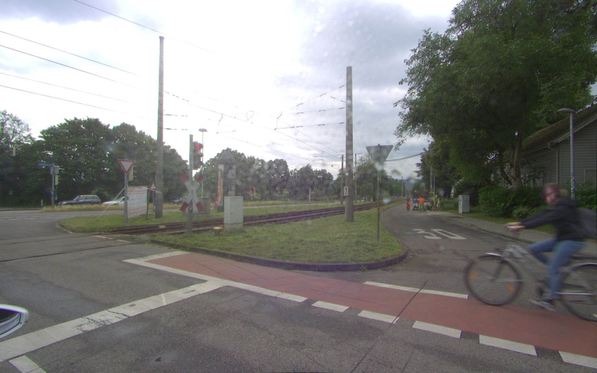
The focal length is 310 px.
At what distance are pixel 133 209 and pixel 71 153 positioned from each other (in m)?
37.4

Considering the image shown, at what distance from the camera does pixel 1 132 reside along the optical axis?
47752 mm

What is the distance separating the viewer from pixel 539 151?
68.8 feet

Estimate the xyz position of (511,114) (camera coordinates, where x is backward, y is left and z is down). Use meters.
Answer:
(-18.15, -12.68, -4.45)

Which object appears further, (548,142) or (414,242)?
(548,142)

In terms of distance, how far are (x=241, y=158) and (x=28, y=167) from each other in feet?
132

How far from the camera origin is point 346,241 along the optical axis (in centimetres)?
920

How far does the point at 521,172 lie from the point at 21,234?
26866mm

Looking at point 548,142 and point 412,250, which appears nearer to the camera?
point 412,250

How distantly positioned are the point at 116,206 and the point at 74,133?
25938mm

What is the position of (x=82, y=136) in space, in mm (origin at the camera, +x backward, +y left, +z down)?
(-49366, 34933, -8693)

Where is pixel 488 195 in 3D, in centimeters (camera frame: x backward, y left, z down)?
(-2192, -1362, 24)

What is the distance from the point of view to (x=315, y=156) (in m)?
32.7

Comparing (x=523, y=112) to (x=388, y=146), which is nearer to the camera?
(x=388, y=146)

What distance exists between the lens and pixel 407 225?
1791 centimetres

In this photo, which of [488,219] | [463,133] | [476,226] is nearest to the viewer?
[476,226]

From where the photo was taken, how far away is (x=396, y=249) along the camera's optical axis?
8.46 metres

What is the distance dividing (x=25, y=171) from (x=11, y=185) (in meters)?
3.10

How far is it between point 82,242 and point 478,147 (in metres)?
24.8

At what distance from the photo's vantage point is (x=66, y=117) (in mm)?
49228

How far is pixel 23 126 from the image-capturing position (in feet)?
173

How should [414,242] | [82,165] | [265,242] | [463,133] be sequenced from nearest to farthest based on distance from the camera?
[265,242]
[414,242]
[463,133]
[82,165]

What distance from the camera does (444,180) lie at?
2292 inches
